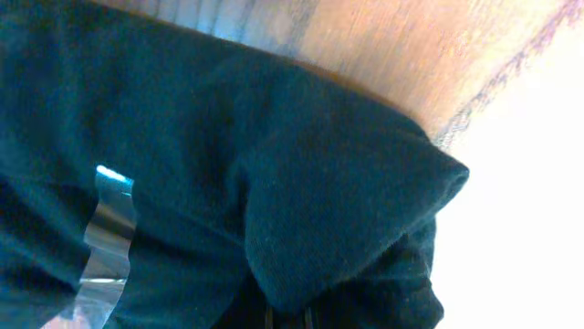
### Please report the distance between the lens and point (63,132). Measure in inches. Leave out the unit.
3.9

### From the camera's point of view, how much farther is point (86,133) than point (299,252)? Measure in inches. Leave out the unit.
0.8

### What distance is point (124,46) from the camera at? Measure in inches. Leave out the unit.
3.7

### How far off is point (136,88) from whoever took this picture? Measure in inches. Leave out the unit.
3.7

